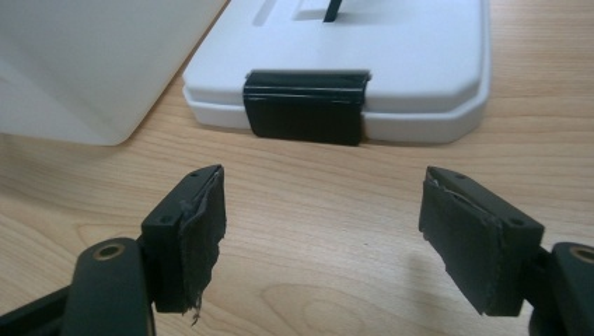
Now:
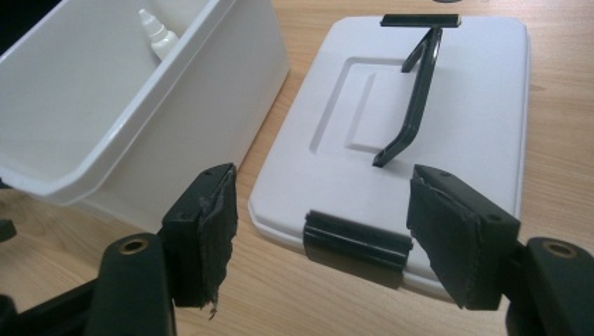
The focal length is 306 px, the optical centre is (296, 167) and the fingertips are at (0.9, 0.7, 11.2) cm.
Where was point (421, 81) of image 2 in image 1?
out of view
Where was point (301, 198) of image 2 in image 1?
[242, 62]
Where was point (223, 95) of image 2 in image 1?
out of view
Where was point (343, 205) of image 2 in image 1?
[290, 59]
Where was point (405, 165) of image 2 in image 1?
[360, 15]
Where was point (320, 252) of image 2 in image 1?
[264, 114]
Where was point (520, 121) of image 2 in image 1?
out of view
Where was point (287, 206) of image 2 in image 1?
[226, 71]
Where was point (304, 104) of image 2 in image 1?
out of view
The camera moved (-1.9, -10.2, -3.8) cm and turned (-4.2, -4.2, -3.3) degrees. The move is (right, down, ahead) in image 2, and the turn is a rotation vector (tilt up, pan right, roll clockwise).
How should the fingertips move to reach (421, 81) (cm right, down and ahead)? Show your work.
Match in image 1: out of view, so can't triangulate
Estimated depth ≈ 19.6 cm
Right of the camera = (x - centre x) * depth / focal length = (421 - 296) * 19.6 / 306 = 8.0 cm
Down from the camera = (y - centre y) * depth / focal length = (81 - 167) * 19.6 / 306 = -5.5 cm
Offset = (right, down, depth) - fingertips = (8.0, -5.5, 19.6) - (0.9, 0.7, 11.2) = (7.1, -6.2, 8.4) cm
Is that point where the fingertips would close? no
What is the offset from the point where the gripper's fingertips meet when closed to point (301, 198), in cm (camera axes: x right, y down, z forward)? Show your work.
Match in image 1: (242, 62)
Lens distortion: small
With the camera's turn undone = (242, 62) rotated by (4.2, 4.2, 3.3) degrees = (271, 35)
Parallax in y = 35 - 198 = -163 px
Pixels from centre = 35 - 167 = -132 px
Depth = (focal length * move down - pixels from centre * move ahead) / parallax = (306 * (-10.2) - (-132) * (-3.8)) / (-163) = (-3121.2 - 501.6) / (-163) = -3622.8 / (-163) = 22.2 cm
Right of the camera = (x - centre x) * depth / focal length = (301 - 296) * 22.2 / 306 = 0.4 cm
Down from the camera = (y - centre y) * depth / focal length = (198 - 167) * 22.2 / 306 = 2.2 cm
Offset = (right, down, depth) - fingertips = (0.4, 2.2, 22.2) - (0.9, 0.7, 11.2) = (-0.5, 1.5, 11.0) cm
Is that point where the fingertips would close? no
